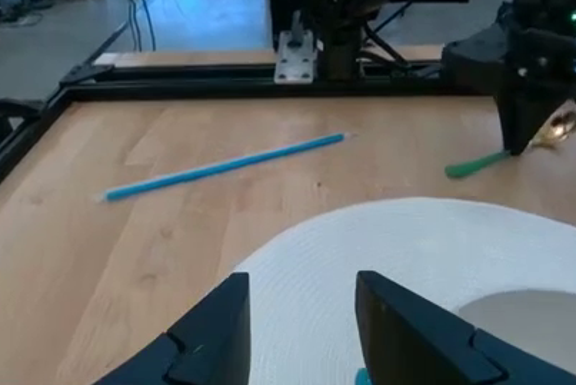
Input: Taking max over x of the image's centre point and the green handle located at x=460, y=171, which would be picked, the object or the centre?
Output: the object
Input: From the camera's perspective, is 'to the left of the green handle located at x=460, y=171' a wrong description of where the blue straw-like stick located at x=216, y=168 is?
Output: no
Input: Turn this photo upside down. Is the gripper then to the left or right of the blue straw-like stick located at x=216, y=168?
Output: left
